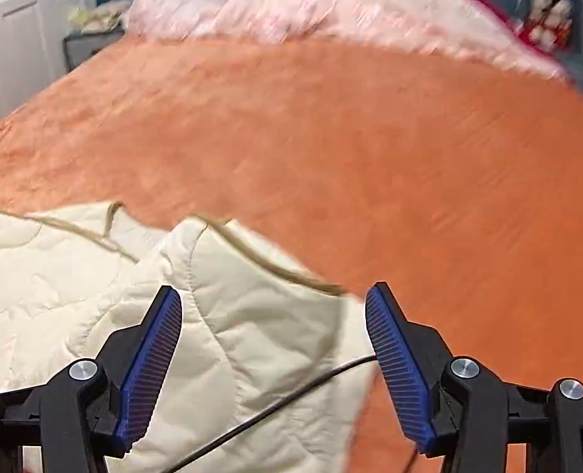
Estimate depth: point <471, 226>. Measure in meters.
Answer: 0.505 meters
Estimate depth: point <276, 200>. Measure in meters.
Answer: 0.541 meters
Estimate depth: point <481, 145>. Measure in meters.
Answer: 0.678 meters
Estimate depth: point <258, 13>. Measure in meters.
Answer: 1.198 meters
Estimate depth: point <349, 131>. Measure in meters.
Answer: 0.700 meters
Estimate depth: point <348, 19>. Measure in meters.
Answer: 1.202 meters
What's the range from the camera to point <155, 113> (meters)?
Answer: 0.758 meters
